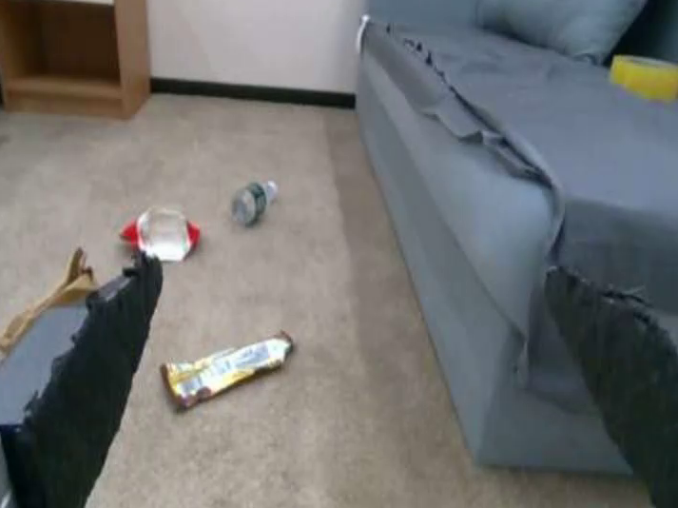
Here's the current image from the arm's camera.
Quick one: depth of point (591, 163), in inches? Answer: Approx. 20.6 in
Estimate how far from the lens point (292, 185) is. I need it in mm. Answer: Approx. 1272 mm
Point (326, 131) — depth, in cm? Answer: Approx. 166.8 cm
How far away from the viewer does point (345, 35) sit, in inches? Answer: Approx. 72.8 in
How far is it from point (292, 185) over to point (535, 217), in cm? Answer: Approx. 87.3 cm
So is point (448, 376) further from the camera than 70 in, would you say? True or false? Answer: False
